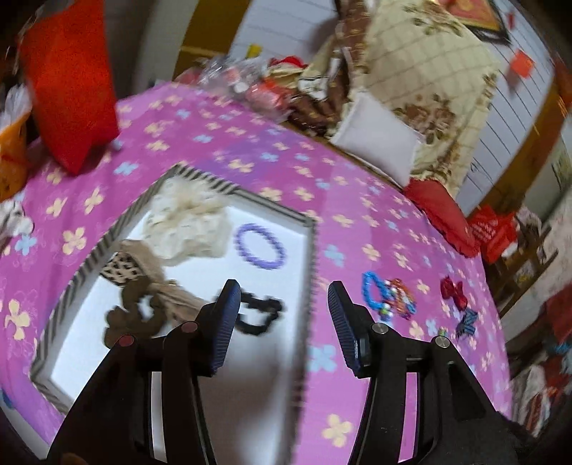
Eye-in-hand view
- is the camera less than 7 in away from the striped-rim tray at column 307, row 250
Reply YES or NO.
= NO.
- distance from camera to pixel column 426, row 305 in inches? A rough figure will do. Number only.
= 14
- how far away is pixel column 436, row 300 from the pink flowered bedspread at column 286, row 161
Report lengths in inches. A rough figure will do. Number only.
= 18
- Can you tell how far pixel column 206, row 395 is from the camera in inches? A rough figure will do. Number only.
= 6
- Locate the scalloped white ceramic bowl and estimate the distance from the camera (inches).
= Not found.
